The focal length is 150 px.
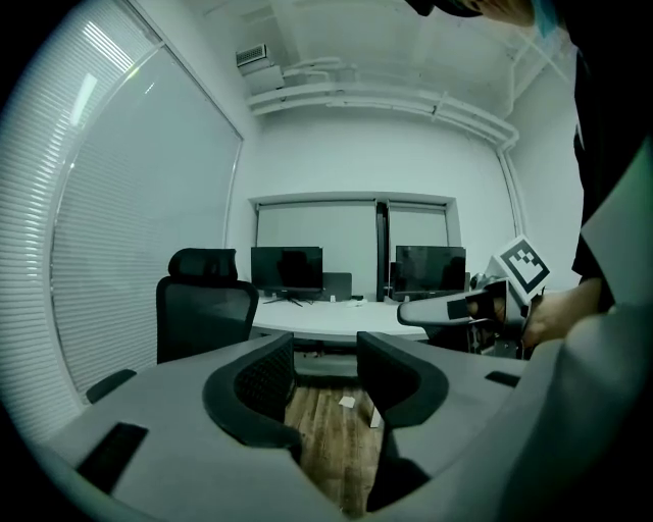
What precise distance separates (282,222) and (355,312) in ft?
4.06

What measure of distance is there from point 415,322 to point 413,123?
8.262 feet

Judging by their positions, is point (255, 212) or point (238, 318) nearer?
point (238, 318)

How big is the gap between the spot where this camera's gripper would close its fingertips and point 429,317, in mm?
108

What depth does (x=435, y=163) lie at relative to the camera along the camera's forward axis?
1.43 m

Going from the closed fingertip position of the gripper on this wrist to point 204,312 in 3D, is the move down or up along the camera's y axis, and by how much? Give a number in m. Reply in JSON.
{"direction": "down", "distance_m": 0.193}

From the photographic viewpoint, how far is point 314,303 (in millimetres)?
1293

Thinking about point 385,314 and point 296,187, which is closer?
point 385,314

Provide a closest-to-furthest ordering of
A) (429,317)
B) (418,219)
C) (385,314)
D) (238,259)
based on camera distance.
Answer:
(429,317)
(385,314)
(238,259)
(418,219)

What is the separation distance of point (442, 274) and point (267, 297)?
5.174 feet

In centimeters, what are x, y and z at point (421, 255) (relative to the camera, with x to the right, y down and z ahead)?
(76.2, -2.3, 112.1)

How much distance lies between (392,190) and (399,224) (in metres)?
0.39

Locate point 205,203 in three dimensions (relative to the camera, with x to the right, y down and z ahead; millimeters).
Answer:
(-944, -431, 996)

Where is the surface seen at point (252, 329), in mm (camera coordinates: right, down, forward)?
(-432, 421, 812)

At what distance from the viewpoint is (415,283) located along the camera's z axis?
113.7cm

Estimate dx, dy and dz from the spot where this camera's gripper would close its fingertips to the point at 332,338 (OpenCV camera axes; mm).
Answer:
(23, 369, 643)

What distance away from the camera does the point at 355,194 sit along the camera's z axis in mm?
1530

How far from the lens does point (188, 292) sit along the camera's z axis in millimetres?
576

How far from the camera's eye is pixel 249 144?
1448 mm

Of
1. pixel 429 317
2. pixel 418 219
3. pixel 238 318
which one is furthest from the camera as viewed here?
pixel 418 219

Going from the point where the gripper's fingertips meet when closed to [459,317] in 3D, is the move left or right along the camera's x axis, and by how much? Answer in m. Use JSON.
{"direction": "right", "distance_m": 0.127}

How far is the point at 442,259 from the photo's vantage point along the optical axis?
43.14 inches

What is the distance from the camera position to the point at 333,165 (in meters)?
1.52

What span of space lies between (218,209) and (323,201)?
41.66 inches

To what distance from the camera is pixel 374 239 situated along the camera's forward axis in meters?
1.60

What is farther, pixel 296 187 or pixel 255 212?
pixel 255 212

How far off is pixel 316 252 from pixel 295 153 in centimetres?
125.0
